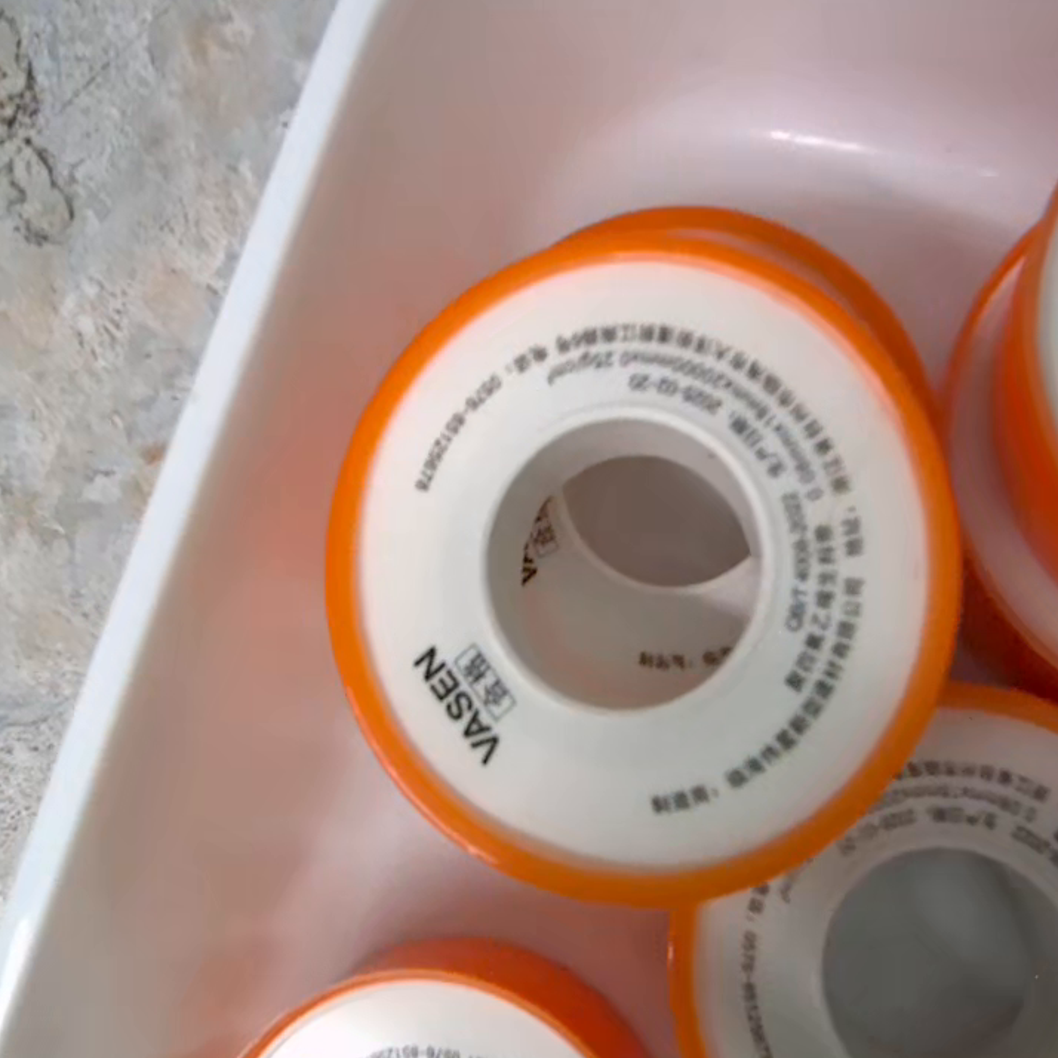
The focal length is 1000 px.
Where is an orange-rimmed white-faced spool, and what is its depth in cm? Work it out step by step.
Pixel: (713, 737)
Edges: (412, 800), (877, 335)
Span in pixels = √((877 - 412)² + (800 - 335)²) = 658 px
Actual span ≈ 7.0 cm
Depth = focal length · actual span / span in pixels = 1000 · 7.0 / 658 = 10.6 cm
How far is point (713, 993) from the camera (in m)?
0.129
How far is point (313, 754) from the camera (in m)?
0.154
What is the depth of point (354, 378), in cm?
12.9
